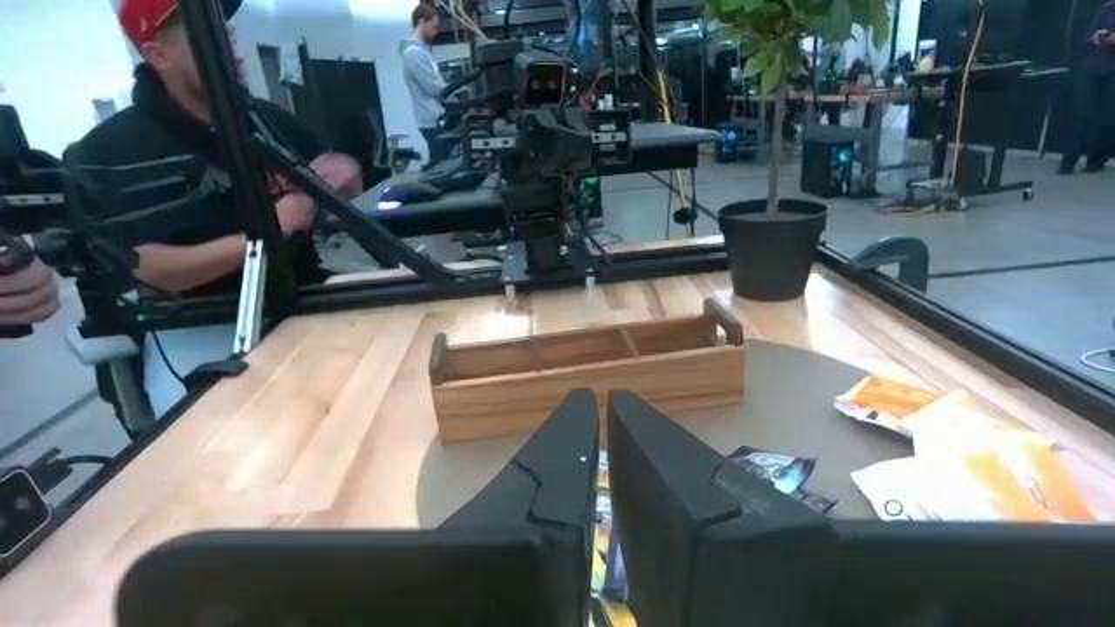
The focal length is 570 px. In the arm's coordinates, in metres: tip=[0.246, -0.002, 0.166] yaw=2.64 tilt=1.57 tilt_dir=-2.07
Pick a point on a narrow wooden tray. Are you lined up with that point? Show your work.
Narrow wooden tray: at (500, 382)
Going straight down, the gripper lands: below the picture
Error right in the picture ~ -0.062 m
Error up in the picture ~ 0.285 m
Picture right, in the arm's axes = (cos(yaw), sin(yaw)) = (cos(2.64), sin(2.64)) = (-0.877, 0.481)
Picture up, in the arm's axes = (-sin(yaw), cos(yaw)) = (-0.481, -0.877)
Move = error right * picture right + error up * picture up = -0.062 * (-0.877, 0.481) + 0.285 * (-0.481, -0.877) = (-0.083, -0.280) m
Target = tip + move = (0.246, -0.002) + (-0.083, -0.280) = (0.163, -0.282) m
Distance to move = sqrt((-0.083)**2 + (-0.280)**2) = 0.292 m
Lined up (within 0.02 m)? 0.292 >= 0.02, so no
